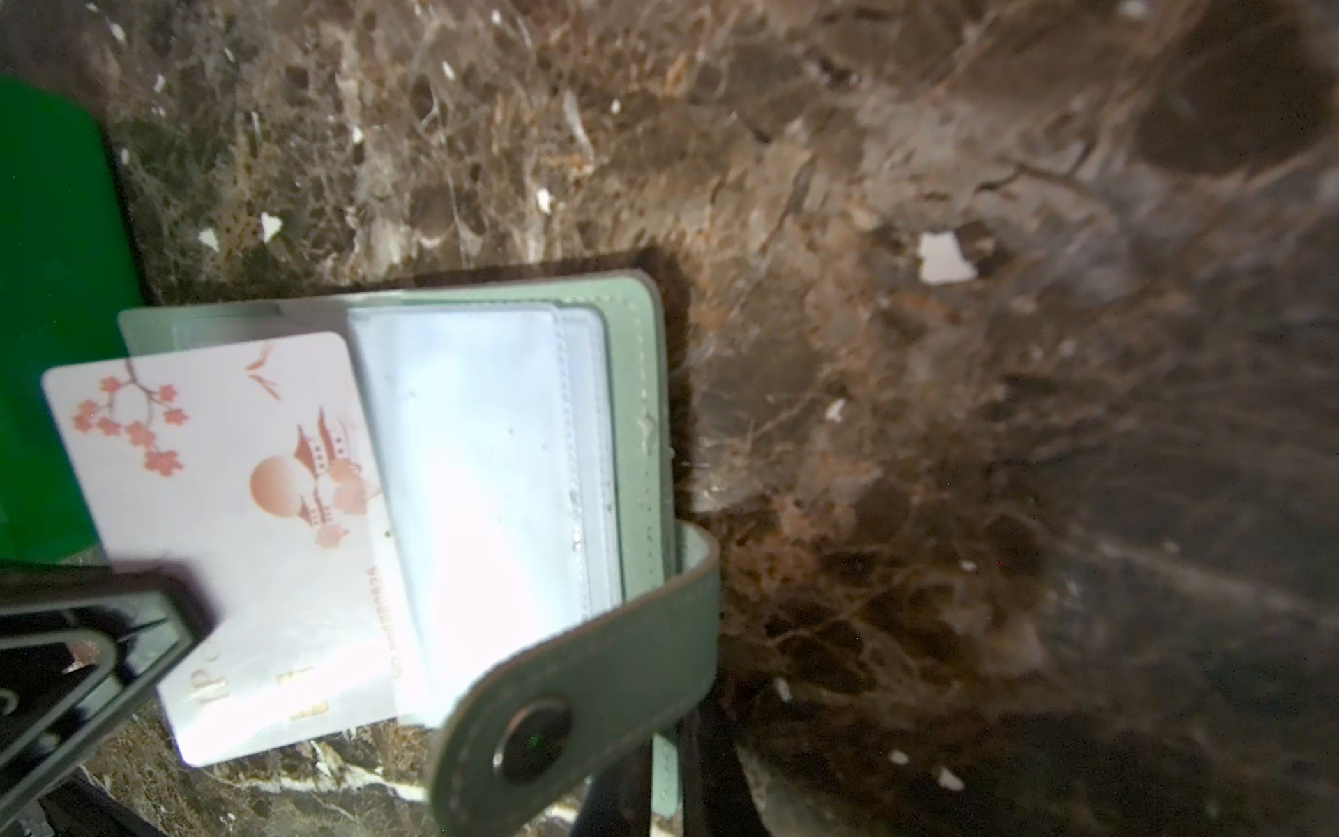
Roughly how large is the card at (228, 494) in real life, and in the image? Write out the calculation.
Physical size ≈ 9.0 cm
Edge pixels: (191, 350), (292, 742)
Apparent size = √((292 - 191)² + (742 - 350)²) = 405 px
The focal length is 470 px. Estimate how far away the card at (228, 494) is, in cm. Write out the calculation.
Distance from the camera = focal length × physical size / apparent size = 470 × 9.0 / 405 = 10.4 cm
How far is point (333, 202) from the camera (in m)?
0.11
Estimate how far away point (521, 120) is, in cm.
8.5
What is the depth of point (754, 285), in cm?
7.6
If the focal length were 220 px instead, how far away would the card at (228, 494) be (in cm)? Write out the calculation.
Distance from the camera = focal length × physical size / apparent size = 220 × 9.0 / 405 = 4.9 cm
